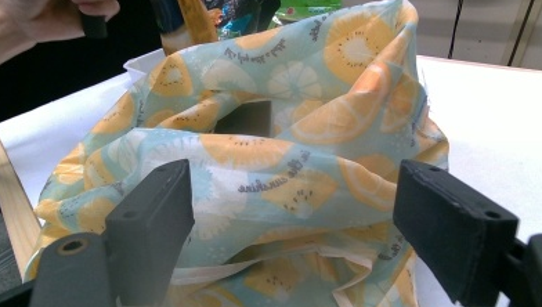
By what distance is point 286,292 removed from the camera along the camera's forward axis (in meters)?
0.135

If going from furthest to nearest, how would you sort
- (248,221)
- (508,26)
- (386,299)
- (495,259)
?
(508,26) → (386,299) → (248,221) → (495,259)

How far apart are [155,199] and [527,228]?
0.243m

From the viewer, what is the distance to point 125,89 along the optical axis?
0.526 meters

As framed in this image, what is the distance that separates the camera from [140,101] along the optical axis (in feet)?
0.872

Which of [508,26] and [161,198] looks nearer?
[161,198]

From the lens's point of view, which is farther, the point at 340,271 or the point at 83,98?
the point at 83,98

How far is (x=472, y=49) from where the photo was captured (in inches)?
51.91

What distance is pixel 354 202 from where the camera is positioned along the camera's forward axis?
105 mm

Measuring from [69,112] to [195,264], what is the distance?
1.639 feet

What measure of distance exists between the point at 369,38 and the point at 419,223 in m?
0.128

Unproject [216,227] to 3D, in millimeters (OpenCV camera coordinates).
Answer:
(-19, 25, 101)

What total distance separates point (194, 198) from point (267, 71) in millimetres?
141

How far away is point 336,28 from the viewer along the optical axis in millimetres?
187

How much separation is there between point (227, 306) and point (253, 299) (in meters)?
0.012

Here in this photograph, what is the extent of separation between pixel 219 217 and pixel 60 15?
355 mm

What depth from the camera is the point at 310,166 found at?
0.100m

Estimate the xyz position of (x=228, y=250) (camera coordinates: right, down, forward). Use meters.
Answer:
(-0.015, 0.034, 0.104)

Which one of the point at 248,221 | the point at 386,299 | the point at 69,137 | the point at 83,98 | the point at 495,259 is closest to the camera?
the point at 495,259

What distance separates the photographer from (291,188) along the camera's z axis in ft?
0.341

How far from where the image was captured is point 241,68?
0.745ft

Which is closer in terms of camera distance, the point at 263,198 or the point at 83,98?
the point at 263,198

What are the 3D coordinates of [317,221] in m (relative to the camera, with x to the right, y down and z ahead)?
(0.016, 0.024, 0.105)
